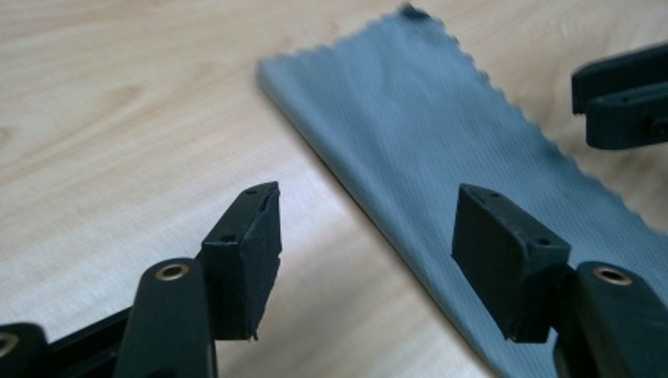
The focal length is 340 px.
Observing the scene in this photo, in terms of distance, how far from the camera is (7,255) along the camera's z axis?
0.113 meters

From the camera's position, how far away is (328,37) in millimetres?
200

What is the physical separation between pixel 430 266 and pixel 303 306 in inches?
2.12

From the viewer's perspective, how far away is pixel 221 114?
0.158m

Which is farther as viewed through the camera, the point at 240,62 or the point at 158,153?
the point at 240,62

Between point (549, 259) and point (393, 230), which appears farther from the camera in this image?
point (393, 230)

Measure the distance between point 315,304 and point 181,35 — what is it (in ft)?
0.501

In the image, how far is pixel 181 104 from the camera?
15.6 cm

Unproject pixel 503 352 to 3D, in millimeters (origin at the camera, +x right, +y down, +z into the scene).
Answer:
(64, 61, 128)

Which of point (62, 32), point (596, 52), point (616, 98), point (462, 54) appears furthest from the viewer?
point (596, 52)

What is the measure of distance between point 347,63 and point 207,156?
3.76 inches

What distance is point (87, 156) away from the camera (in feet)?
0.443

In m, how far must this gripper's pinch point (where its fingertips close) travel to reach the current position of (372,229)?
0.032

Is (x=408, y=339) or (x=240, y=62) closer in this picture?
(x=408, y=339)

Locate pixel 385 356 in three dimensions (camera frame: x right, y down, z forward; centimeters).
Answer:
(1.8, 5.9, 12.0)

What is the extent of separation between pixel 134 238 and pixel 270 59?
11.1 centimetres

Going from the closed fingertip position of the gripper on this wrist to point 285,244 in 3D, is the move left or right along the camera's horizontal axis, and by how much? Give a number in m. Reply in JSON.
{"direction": "left", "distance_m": 0.028}

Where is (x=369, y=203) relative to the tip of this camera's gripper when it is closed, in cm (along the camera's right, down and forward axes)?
(0.6, -0.1, 3.4)

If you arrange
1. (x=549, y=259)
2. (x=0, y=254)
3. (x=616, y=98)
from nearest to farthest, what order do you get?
(x=549, y=259)
(x=0, y=254)
(x=616, y=98)

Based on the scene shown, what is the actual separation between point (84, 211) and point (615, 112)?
8.26 inches

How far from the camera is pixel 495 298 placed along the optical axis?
7.4cm

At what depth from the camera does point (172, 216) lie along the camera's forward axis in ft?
0.426

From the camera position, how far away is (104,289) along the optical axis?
0.113 m

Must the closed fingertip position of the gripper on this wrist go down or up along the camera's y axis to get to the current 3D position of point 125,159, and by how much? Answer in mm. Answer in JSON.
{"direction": "up", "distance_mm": 19}

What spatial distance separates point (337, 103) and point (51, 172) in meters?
0.125

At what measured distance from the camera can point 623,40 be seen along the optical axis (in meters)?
0.270

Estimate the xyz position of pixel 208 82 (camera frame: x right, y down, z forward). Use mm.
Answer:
(-61, -52, 166)
